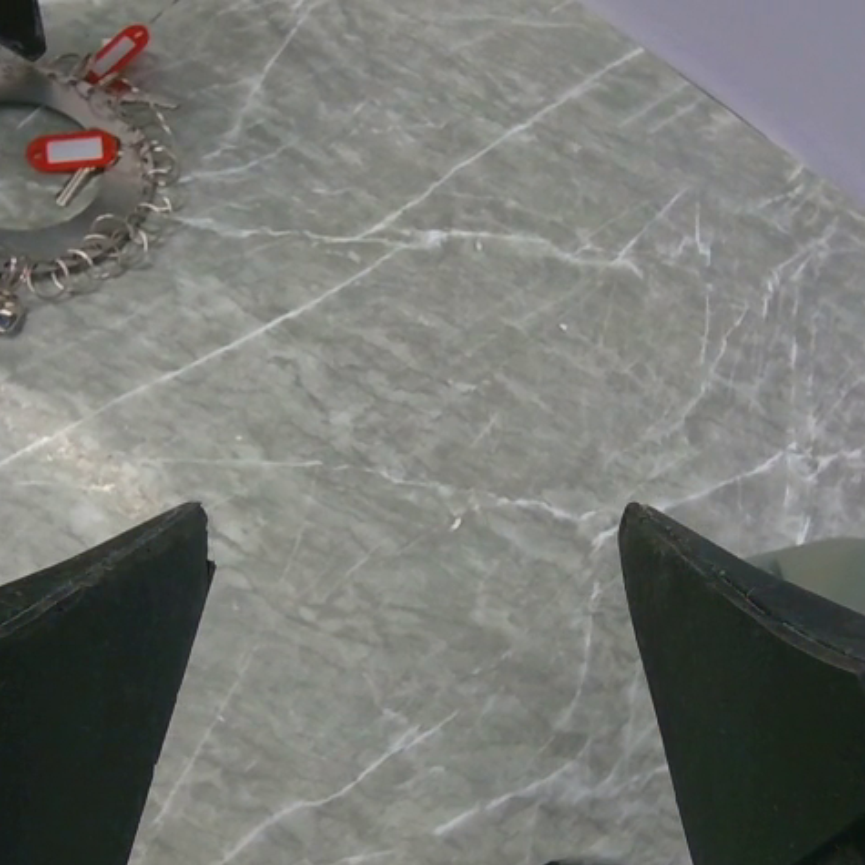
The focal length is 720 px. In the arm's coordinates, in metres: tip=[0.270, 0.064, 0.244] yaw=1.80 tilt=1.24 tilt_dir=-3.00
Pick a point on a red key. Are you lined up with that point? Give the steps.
Red key: at (86, 150)
Where the gripper would land if it went straight down: (312, 625)
Offset right in the image ≈ -0.148 m
Offset up in the image ≈ 0.259 m
Image right, in the arm's axes = (cos(yaw), sin(yaw)) = (cos(1.80), sin(1.80)) = (-0.227, 0.974)
Image up, in the arm's axes = (-sin(yaw), cos(yaw)) = (-0.974, -0.227)
Move = offset right × image right + offset up × image up = -0.148 × (-0.227, 0.974) + 0.259 × (-0.974, -0.227) = (-0.219, -0.203) m
Goal = tip + move = (0.270, 0.064) + (-0.219, -0.203) = (0.051, -0.139) m
Length of the move = √((-0.219)² + (-0.203)²) = 0.299 m
Lined up (within 0.02 m)? 0.299 ≥ 0.02, so no
